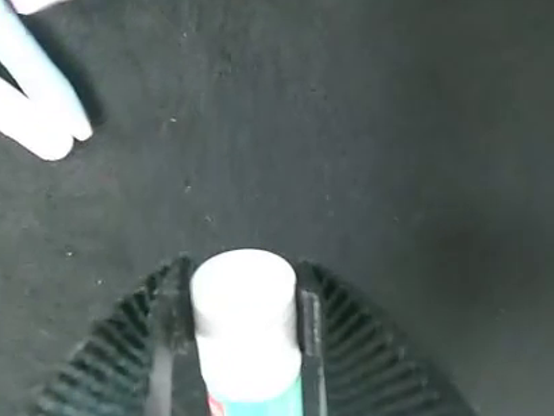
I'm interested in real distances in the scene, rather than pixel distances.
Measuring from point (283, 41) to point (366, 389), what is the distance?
10.7 cm

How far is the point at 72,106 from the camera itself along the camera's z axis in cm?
17.8

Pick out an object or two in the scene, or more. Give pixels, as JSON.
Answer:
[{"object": "white-capped teal tube", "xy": [253, 385]}]

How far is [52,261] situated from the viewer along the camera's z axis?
20.8 centimetres

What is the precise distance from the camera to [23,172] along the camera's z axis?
0.194 m

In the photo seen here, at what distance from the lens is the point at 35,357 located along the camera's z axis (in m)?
0.228

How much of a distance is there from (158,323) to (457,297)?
0.415 feet

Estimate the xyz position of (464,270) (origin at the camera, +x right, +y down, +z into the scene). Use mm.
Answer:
(62, 21, 203)

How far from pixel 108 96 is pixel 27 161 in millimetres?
35

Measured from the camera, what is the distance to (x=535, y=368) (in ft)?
0.720

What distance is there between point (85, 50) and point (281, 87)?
57 mm

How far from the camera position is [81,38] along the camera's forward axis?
0.174 metres

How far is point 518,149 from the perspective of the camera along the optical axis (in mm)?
183

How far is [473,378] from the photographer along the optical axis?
0.223m

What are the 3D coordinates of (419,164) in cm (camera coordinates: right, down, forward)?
(4.4, -1.3, 18.6)
